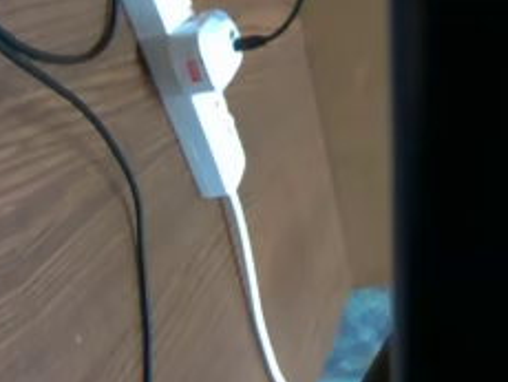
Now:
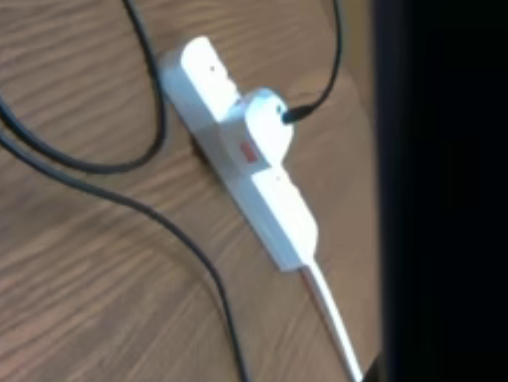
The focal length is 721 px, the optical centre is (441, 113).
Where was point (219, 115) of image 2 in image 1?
[170, 28]
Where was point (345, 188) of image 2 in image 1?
[276, 127]
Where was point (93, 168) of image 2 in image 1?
[34, 54]
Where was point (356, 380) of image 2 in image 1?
[256, 318]
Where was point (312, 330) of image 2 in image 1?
[222, 261]
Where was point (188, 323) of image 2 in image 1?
[104, 230]
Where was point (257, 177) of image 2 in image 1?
[197, 98]
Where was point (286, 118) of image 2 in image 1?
[237, 45]
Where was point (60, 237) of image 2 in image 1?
out of view
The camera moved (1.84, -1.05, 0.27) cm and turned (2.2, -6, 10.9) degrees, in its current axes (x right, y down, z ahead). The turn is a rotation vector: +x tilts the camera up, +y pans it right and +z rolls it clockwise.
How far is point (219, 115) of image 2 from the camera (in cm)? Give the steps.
Same point in image 1: (170, 28)
Lens distortion: small
With the camera's turn undone = (170, 28) rotated by (-2.2, 6, -10.9) degrees = (245, 102)
Shift in x = 245 - 219 = 26 px
Pixels from centre = 245 - 441 = -196 px
Depth = (focal length * move right - pixels from centre * move ahead) / shift = (721 * 1.84 - (-196) * 0.27) / 26 = (1326.64 - (-52.92)) / 26 = 1379.56 / 26 = 53.1 cm
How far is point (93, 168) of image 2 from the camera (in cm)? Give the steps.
Same point in image 1: (34, 54)
Lens distortion: small
With the camera's turn undone = (34, 54) rotated by (-2.2, 6, -10.9) degrees = (127, 151)
Shift in x = 127 - 93 = 34 px
Pixels from centre = 127 - 441 = -314 px
Depth = (focal length * move right - pixels from centre * move ahead) / shift = (721 * 1.84 - (-314) * 0.27) / 34 = (1326.64 - (-84.78)) / 34 = 1411.42 / 34 = 41.5 cm
